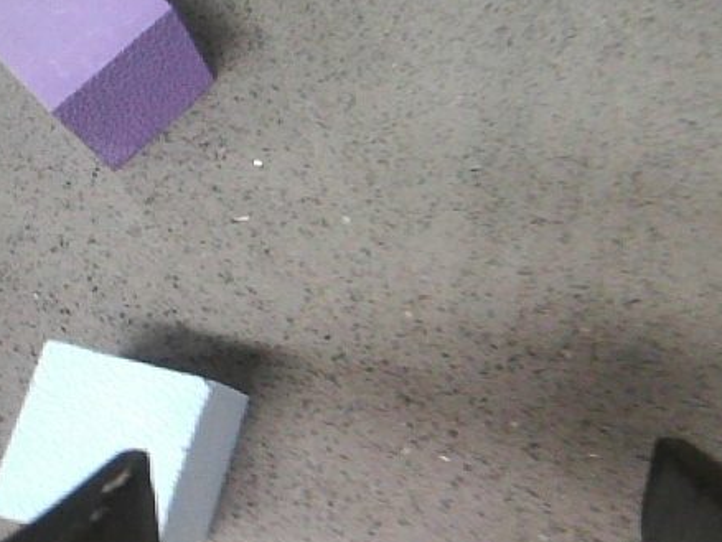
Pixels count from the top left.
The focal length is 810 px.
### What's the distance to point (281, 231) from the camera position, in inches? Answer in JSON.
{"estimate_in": 13.8}

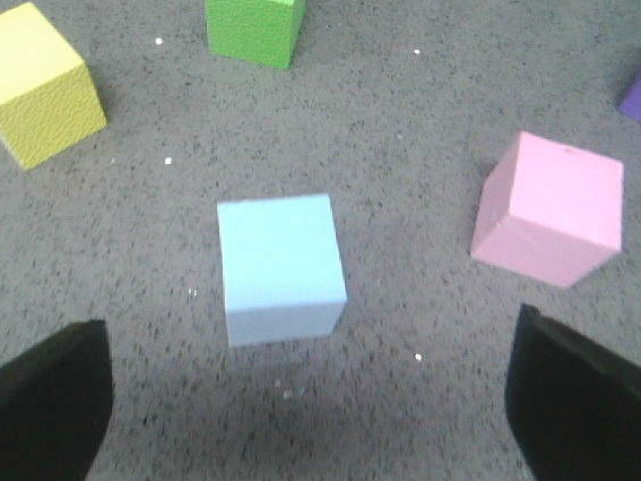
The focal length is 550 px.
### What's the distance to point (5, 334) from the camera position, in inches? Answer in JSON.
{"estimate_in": 12.0}

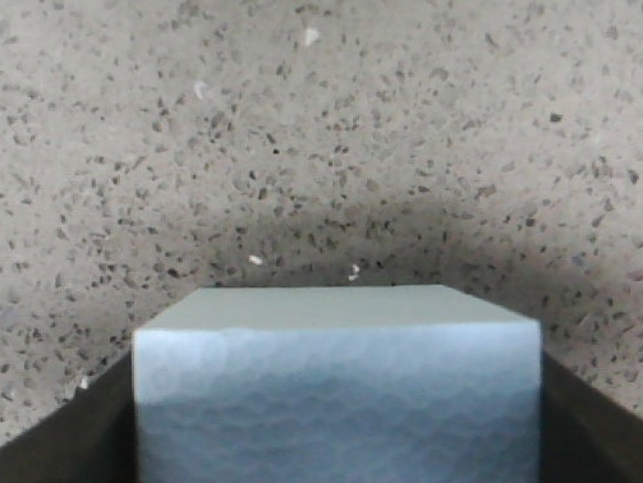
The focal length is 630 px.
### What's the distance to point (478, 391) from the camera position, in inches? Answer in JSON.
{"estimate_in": 3.6}

